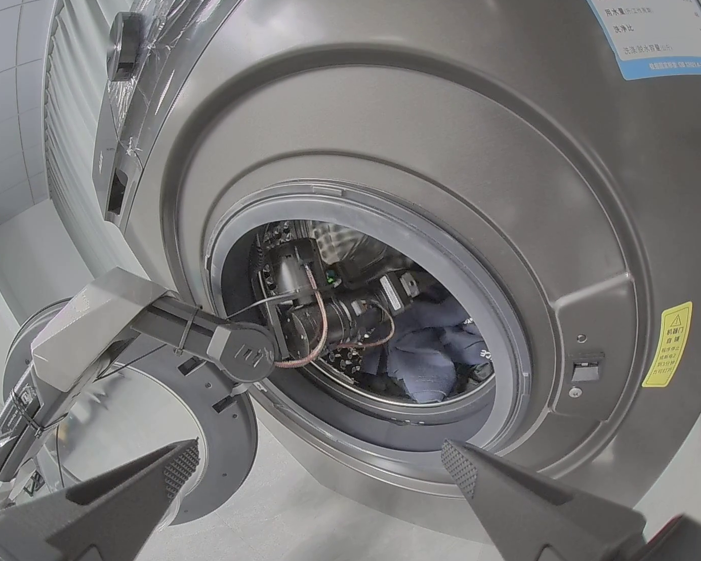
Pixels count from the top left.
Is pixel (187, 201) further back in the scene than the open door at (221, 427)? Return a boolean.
False

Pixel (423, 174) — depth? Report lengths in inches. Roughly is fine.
Approximately 5 inches.

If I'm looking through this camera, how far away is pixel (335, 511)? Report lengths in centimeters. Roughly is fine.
Around 49 centimeters.

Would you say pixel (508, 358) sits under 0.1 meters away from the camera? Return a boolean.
False

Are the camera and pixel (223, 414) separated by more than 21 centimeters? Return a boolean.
True

